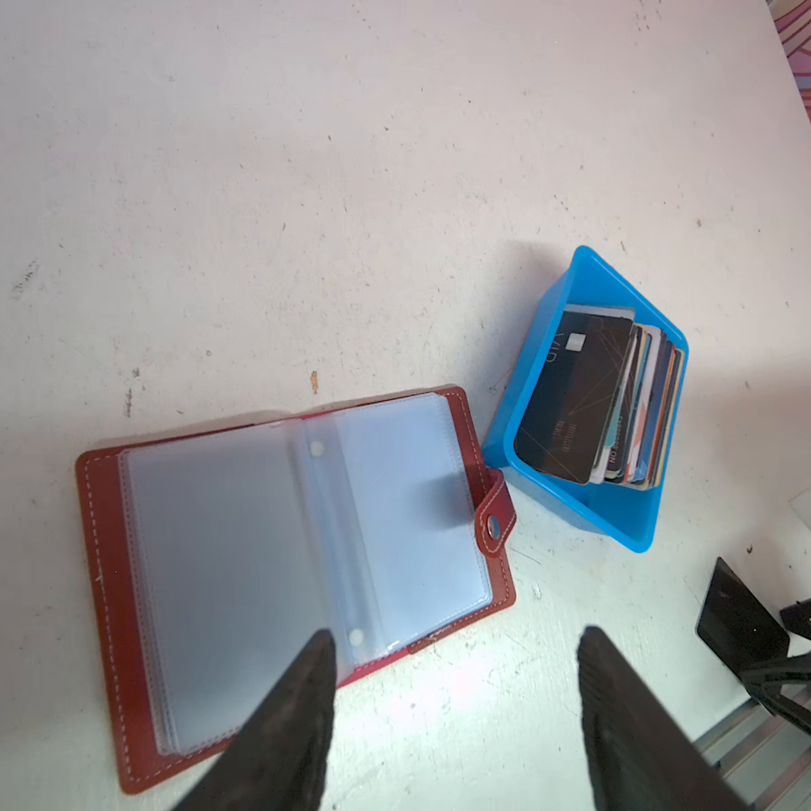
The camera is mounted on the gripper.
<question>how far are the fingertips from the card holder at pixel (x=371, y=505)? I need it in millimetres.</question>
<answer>The gap is 110 mm.</answer>
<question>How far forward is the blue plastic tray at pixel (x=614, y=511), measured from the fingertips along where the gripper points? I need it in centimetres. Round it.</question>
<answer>It's 12 cm.</answer>
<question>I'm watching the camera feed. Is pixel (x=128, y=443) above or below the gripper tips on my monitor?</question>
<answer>Pixel (x=128, y=443) appears above the gripper tips in the shot.</answer>
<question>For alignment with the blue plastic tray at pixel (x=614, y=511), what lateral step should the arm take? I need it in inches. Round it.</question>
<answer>My estimate is 3 in right.</answer>
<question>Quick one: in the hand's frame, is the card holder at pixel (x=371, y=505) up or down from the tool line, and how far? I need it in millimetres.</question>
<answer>Move 39 mm down.</answer>
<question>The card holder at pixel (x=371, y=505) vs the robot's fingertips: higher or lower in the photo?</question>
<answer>In the photo, the card holder at pixel (x=371, y=505) appears higher than the robot's fingertips.</answer>
